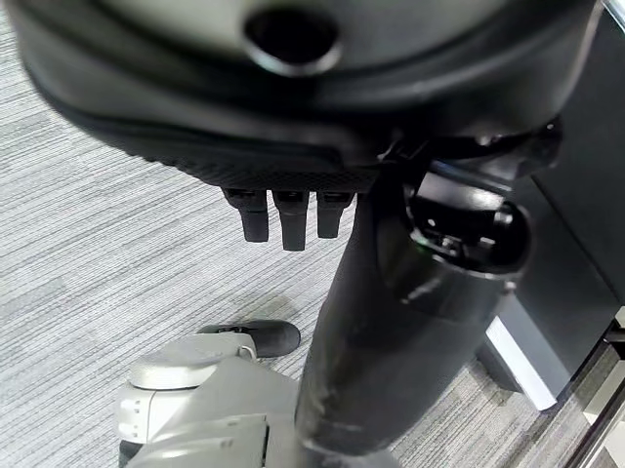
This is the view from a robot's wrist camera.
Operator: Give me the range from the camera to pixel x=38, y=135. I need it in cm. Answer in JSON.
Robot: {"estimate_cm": 53.4}
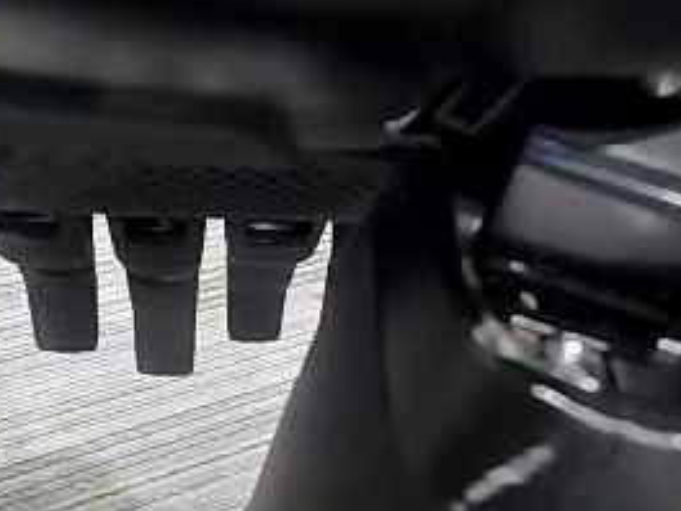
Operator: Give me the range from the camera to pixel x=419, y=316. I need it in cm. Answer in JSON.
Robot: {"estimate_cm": 6.6}
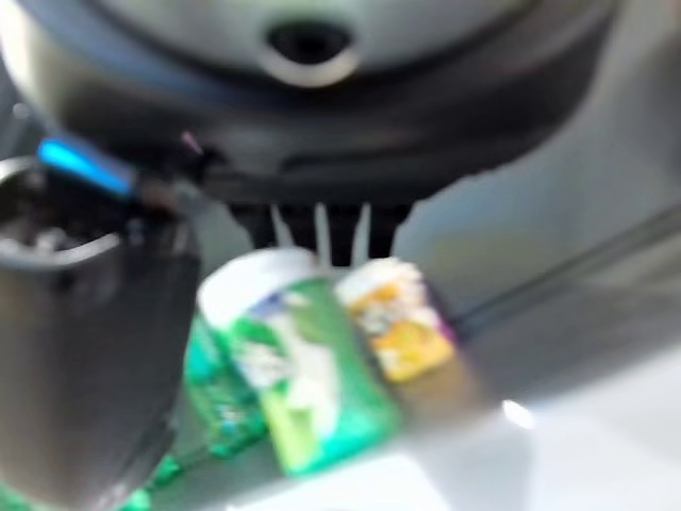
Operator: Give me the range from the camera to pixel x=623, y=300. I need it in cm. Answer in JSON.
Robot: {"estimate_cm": 13.5}
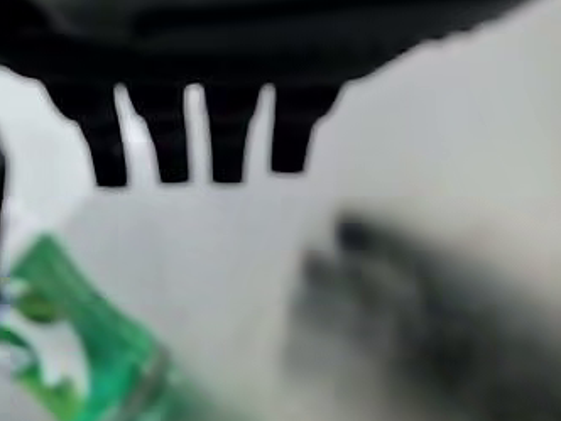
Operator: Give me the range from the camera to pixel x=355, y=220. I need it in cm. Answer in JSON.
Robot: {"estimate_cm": 15.9}
